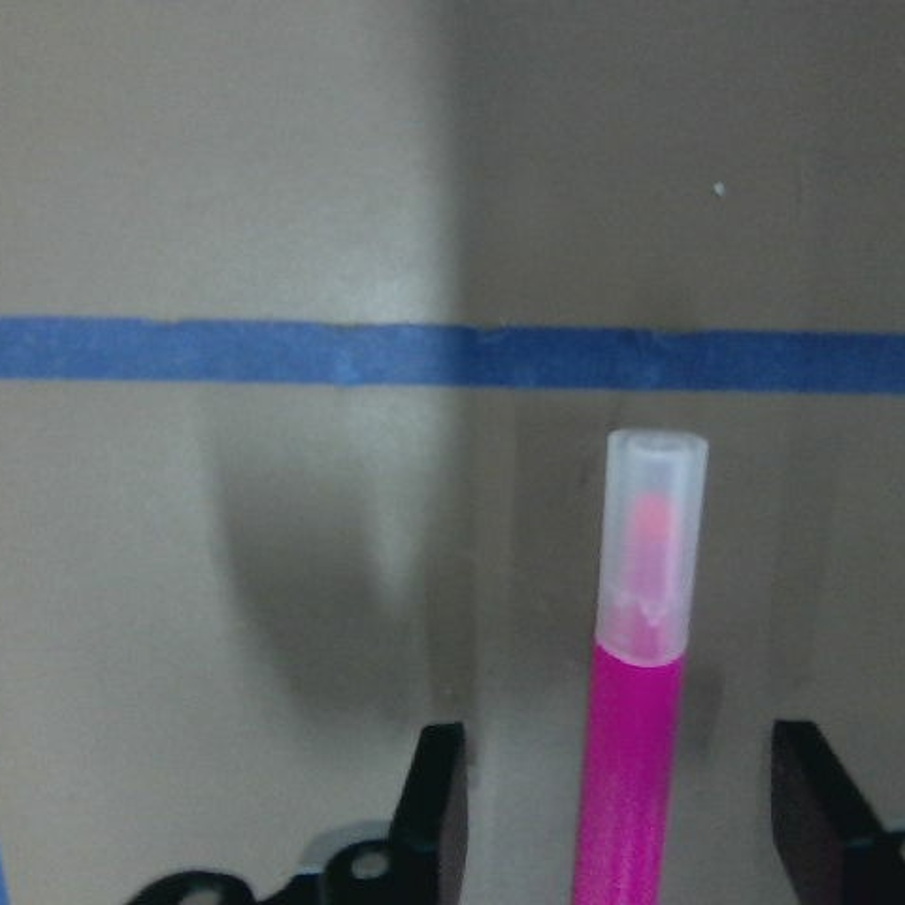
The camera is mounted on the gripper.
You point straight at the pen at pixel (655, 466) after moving 0.005 m right and 0.058 m up.
